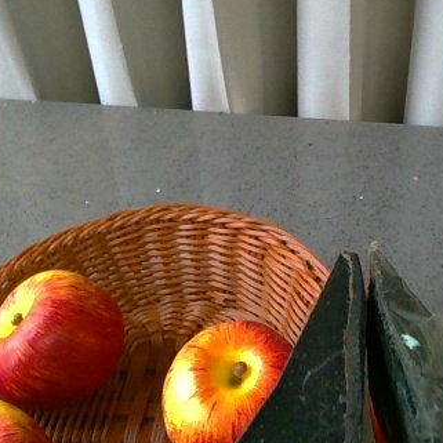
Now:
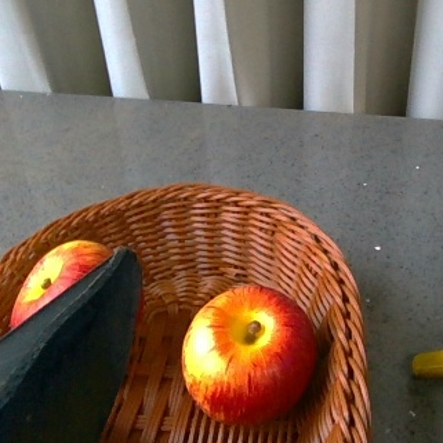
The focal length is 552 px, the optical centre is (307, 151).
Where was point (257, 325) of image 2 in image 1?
[243, 365]
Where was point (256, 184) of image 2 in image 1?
[247, 198]
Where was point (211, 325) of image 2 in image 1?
[193, 367]
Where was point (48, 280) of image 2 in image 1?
[19, 316]
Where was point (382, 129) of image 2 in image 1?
[379, 137]
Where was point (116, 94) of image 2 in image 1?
[104, 101]
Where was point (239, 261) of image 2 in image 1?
[227, 285]
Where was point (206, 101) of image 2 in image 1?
[196, 108]
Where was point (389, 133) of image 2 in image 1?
[386, 141]
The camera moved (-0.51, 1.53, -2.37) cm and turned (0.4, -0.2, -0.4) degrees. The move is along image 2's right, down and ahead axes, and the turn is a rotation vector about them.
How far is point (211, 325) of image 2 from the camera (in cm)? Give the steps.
Match in image 1: (193, 367)
Lens distortion: small
With the camera's turn undone = (193, 367) rotated by (-0.4, 0.2, 0.4) degrees = (193, 371)
Shift in y = 371 - 325 = 46 px
Pixels from centre = 371 - 151 = 220 px
Depth = (focal length * move down - pixels from centre * move ahead) / shift = (552 * 1.53 - 220 * (-2.37)) / 46 = (844.56 - (-521.4)) / 46 = 1365.96 / 46 = 29.7 cm
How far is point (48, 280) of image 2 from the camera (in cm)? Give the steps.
Match in image 1: (19, 316)
Lens distortion: small
With the camera's turn undone = (19, 316) rotated by (-0.4, 0.2, 0.4) degrees = (20, 318)
Shift in y = 318 - 280 = 38 px
Pixels from centre = 318 - 151 = 167 px
Depth = (focal length * move down - pixels from centre * move ahead) / shift = (552 * 1.53 - 167 * (-2.37)) / 38 = (844.56 - (-395.79)) / 38 = 1240.35 / 38 = 32.6 cm
